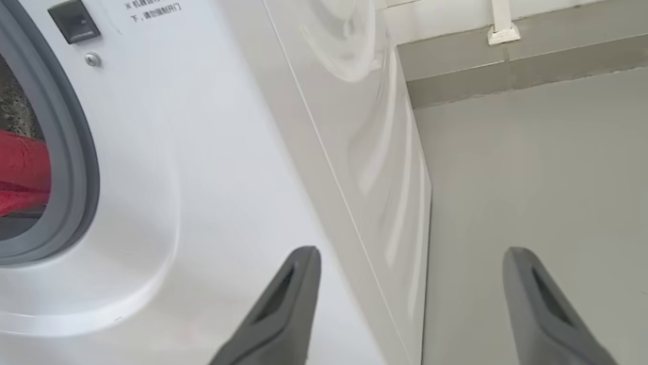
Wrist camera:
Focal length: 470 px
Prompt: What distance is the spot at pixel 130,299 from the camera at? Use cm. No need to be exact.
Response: 44 centimeters

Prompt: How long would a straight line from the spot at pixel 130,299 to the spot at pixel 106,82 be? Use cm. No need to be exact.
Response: 21 centimeters

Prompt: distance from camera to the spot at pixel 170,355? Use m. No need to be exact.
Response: 0.47 meters

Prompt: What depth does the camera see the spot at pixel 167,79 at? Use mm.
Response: 282 millimeters

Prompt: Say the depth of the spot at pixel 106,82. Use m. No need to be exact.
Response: 0.31 meters

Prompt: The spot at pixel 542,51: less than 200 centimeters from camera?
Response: Yes

